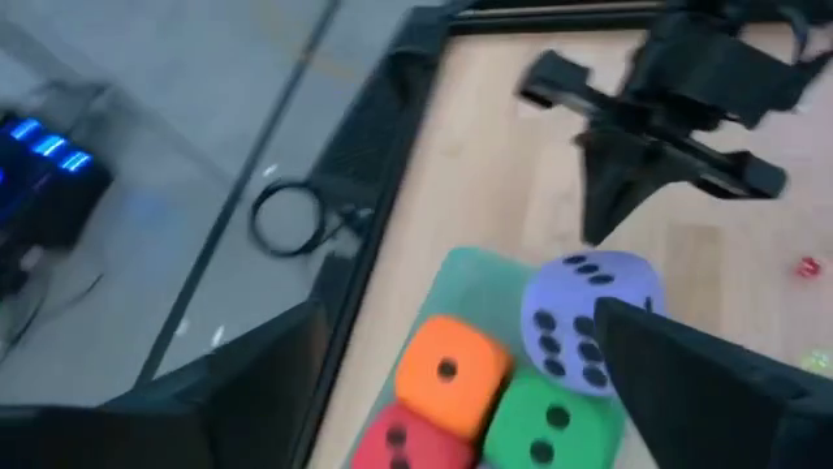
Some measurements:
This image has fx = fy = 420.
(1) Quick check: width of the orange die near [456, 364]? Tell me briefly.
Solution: Just about 79 millimetres.
